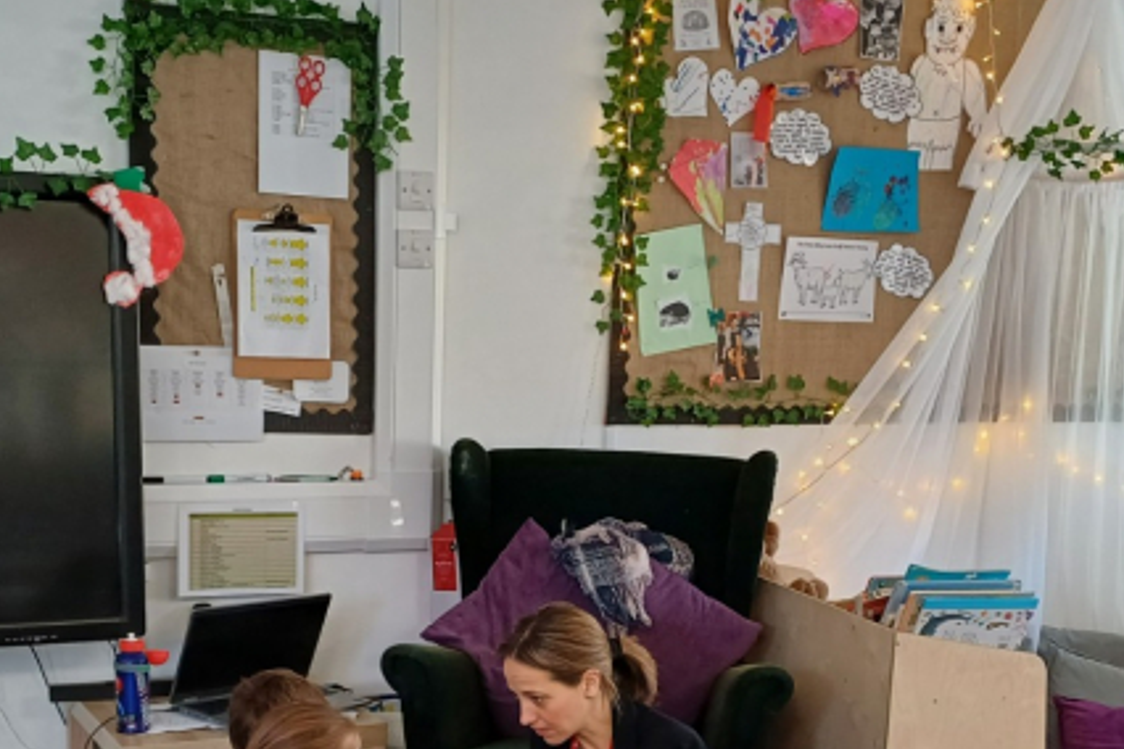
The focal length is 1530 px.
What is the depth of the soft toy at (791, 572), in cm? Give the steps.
Endpoints: (765, 524), (826, 599)
Actual size ≈ 25.0 cm
Size in pixels = √((826 - 765)² + (599 - 524)²) = 97 px
Depth = focal length · actual size / size in pixels = 1530 · 25.0 / 97 = 394.3 cm
